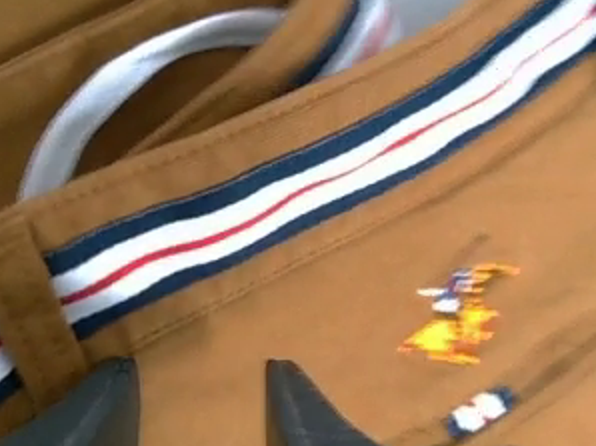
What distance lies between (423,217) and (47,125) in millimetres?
81

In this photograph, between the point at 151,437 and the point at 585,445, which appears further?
the point at 585,445

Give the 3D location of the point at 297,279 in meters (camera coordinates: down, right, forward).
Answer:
(0.011, 0.000, 0.159)

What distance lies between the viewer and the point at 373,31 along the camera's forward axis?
0.533 ft

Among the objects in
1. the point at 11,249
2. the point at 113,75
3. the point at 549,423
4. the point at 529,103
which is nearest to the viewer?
the point at 11,249

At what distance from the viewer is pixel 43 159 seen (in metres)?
0.15

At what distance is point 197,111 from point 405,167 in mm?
45

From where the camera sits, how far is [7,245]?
0.12m

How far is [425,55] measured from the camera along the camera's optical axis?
0.505 ft

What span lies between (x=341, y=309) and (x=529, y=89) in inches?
2.44

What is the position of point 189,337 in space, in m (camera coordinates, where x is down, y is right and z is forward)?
(0.022, -0.021, 0.149)

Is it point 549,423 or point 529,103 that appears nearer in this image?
point 529,103

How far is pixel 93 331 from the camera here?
0.443 ft

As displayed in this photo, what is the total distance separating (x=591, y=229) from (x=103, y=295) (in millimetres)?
128

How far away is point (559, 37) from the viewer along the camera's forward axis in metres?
0.18

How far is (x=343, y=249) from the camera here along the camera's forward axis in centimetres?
16.3

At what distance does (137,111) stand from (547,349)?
4.84 inches

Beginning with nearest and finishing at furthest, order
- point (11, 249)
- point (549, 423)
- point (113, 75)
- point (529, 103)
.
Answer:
point (11, 249), point (113, 75), point (529, 103), point (549, 423)

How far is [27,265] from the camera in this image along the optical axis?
12.3 centimetres

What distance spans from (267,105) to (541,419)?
0.416 ft

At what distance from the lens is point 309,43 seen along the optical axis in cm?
15.2

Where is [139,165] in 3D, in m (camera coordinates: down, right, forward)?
(-0.010, -0.027, 0.130)

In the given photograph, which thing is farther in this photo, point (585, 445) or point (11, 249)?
point (585, 445)
